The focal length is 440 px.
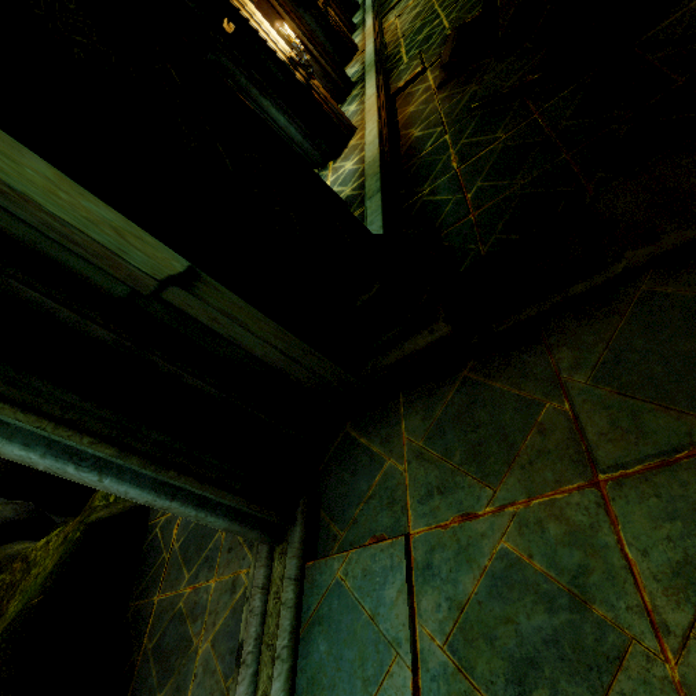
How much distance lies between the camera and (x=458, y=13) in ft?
28.7

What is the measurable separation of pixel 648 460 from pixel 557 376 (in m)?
0.65

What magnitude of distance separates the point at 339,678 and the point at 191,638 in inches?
97.4

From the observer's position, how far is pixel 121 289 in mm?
2562

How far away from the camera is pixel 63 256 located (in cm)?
239

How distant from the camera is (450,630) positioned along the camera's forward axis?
88.1 inches

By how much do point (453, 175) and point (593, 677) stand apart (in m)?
5.43

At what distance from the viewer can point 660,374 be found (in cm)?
208

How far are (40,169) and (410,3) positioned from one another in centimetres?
1434

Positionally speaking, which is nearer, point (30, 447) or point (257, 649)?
point (30, 447)

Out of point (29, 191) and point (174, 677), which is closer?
point (29, 191)

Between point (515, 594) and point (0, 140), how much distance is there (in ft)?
10.1

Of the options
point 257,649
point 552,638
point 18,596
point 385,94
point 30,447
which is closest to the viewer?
point 552,638

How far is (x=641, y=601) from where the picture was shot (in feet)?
5.83

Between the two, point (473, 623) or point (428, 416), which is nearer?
point (473, 623)

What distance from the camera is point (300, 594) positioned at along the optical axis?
292 centimetres

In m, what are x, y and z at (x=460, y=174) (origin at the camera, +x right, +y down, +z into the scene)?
(1.53, -2.36, 5.73)

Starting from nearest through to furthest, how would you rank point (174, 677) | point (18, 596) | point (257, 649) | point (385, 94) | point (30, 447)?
point (30, 447)
point (257, 649)
point (174, 677)
point (18, 596)
point (385, 94)

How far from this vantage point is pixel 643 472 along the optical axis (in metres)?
1.98

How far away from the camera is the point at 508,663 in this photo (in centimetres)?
200

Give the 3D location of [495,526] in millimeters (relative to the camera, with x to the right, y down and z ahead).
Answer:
(777, 918, 2329)

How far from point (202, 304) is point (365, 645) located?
82.2 inches

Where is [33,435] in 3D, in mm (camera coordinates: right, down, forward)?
(-1607, 438, 2374)
